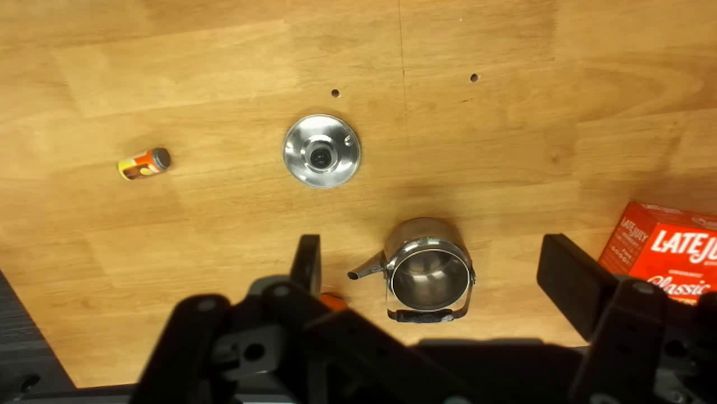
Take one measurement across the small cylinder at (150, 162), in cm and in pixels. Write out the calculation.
Actual span ≈ 6.0 cm
Edges: (121, 174), (169, 155)
Span in the image = sqrt((169 - 121)^2 + (174 - 155)^2) = 52 px
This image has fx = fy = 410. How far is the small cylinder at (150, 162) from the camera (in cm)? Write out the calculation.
Depth = focal length * actual span / span in the image = 410 * 6.0 / 52 = 47.3 cm
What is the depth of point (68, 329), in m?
0.66
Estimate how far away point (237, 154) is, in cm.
51.5
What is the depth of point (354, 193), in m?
0.54
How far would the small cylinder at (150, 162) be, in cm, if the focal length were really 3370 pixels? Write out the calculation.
Depth = focal length * actual span / span in the image = 3370 * 6.0 / 52 = 388.8 cm
